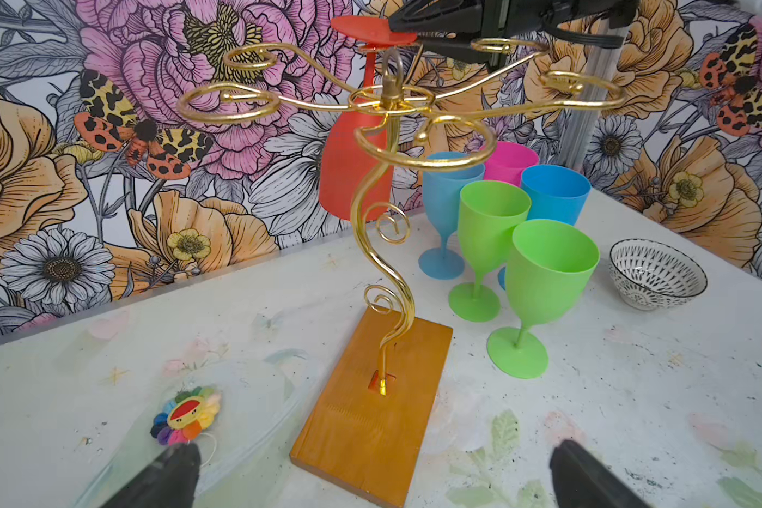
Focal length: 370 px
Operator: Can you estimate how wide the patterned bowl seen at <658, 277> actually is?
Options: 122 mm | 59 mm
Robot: 122 mm
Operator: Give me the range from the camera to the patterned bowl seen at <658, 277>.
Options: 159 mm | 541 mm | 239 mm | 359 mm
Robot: 541 mm
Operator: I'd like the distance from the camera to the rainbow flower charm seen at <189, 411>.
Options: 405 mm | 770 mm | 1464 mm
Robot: 405 mm
